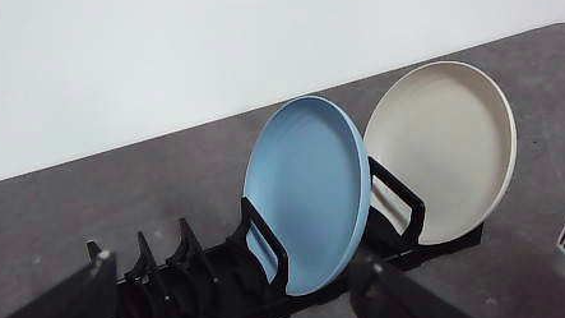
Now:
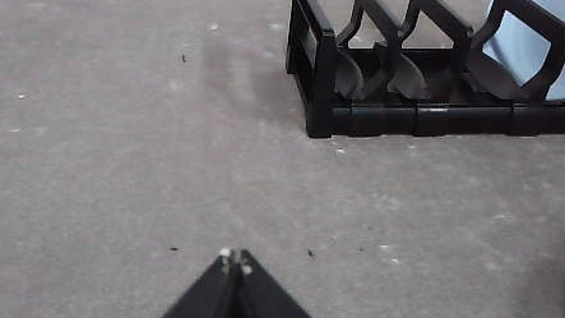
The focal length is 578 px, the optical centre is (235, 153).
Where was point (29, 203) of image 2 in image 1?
out of view
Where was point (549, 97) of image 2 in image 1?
[287, 292]
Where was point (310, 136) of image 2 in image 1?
out of view
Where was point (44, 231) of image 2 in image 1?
out of view
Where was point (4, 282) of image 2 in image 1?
out of view
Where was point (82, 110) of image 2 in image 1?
out of view
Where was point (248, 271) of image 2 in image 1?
on the gripper
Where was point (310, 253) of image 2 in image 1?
out of view
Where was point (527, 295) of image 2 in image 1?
out of view
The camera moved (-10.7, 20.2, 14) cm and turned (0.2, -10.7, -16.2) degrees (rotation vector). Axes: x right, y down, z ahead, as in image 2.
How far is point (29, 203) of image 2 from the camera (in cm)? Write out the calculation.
Match in image 1: out of view, so can't triangulate
Depth by eye ≈ 33.2 cm
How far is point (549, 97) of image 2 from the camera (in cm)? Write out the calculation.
Match in image 1: (287, 292)
Lens distortion: small
With the camera's turn undone = (287, 292) rotated by (-0.2, 10.7, 16.2) degrees = (354, 323)
Disparity in y = 323 - 97 = 226 px
Pixels from centre = 323 - 153 = 170 px
Depth = (focal length × move down - pixels from centre × move ahead) / disparity = (578 × 20.2 - 170 × 14) / 226 = (11675.6 - 2380) / 226 = 9295.6 / 226 = 41.1 cm
